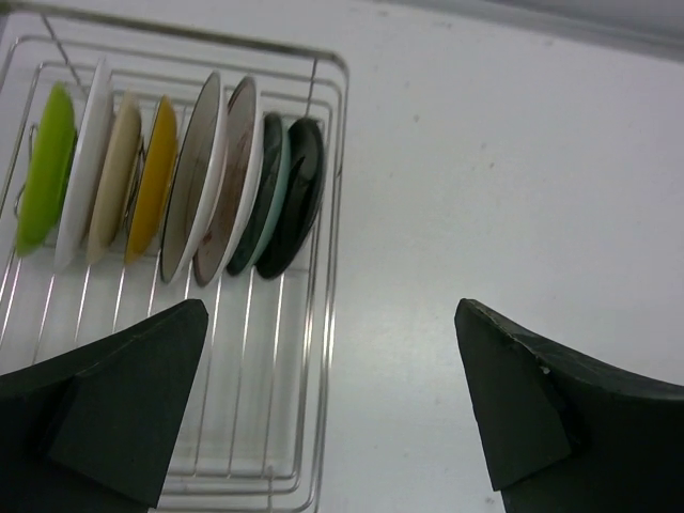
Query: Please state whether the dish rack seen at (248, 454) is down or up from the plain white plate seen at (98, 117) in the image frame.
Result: down
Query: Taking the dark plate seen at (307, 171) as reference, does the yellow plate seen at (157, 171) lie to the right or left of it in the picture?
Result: left
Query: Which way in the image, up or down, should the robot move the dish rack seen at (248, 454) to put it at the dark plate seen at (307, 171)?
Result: up
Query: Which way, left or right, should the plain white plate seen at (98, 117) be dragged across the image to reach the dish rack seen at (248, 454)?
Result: right
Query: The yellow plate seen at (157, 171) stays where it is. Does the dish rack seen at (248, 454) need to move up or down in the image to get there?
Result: up
